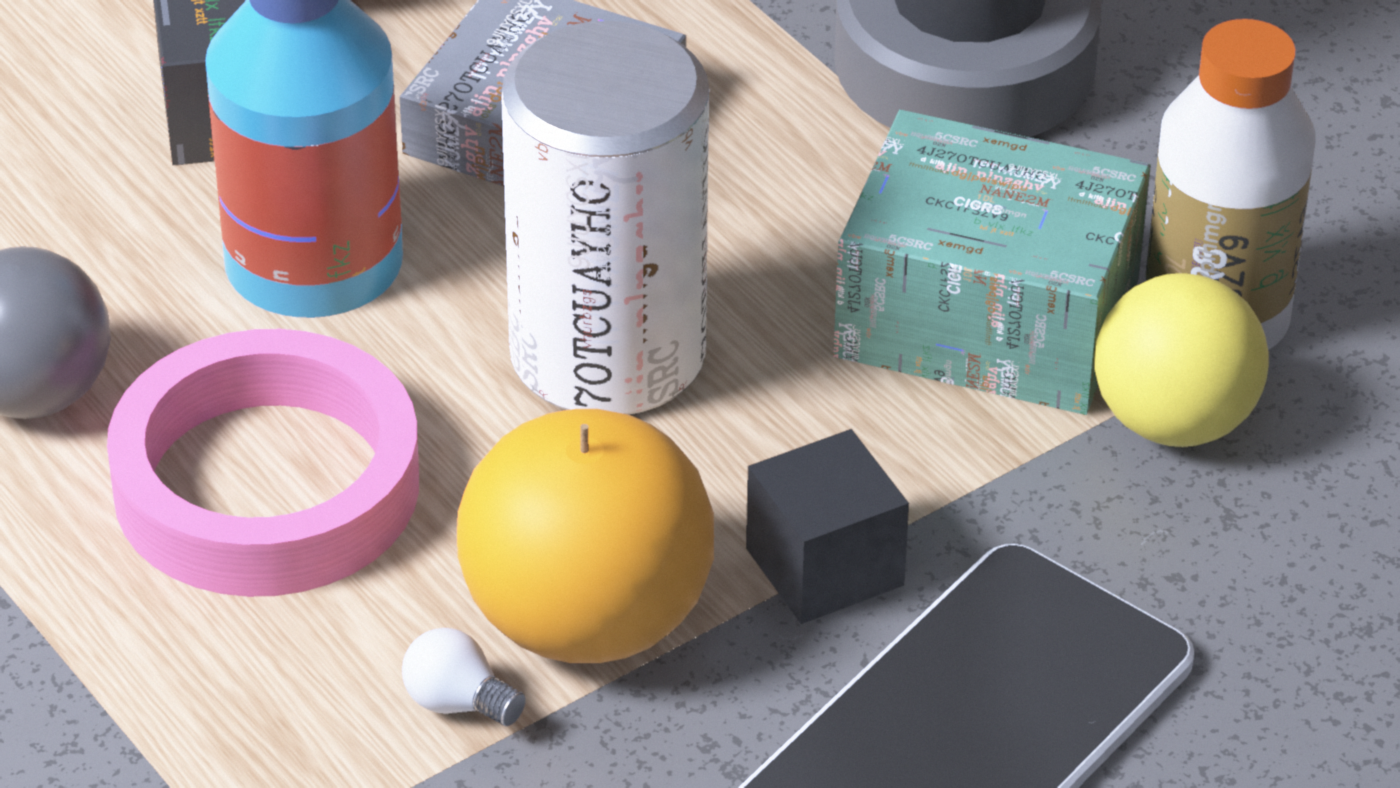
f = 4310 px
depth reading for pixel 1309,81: 1.57 meters.
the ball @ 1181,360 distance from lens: 1.39 meters.
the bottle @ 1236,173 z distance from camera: 1.40 meters.
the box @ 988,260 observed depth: 1.41 meters.
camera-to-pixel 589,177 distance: 1.36 meters.
